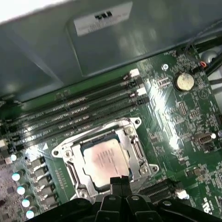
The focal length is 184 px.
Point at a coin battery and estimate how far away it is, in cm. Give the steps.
Pixel: (183, 81)
Opposite edges: (172, 81), (194, 81)
Size in pixels = 194 - 172 = 22 px
Physical size: about 2.3 cm
Depth = focal length * physical size / size in pixels = 184 * 2.3 / 22 = 19.2 cm
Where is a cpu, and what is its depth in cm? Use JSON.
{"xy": [103, 159], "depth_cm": 19.2}
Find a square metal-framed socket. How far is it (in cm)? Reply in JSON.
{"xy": [66, 153], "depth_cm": 19.3}
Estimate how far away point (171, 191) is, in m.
0.196
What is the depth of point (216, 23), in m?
0.171
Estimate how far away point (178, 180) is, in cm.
20.5
